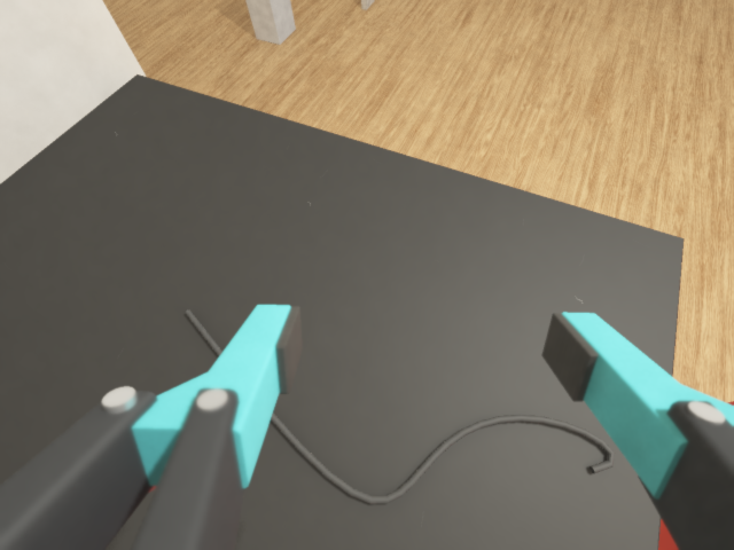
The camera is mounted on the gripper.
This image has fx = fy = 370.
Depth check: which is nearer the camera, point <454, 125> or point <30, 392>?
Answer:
Point <30, 392>.
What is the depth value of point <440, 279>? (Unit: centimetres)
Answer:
Around 38.5 centimetres.
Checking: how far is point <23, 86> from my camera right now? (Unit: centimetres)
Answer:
Around 46.3 centimetres.
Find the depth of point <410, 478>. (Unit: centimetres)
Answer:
Around 29.3 centimetres.
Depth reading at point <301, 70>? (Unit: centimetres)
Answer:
Around 217.4 centimetres.
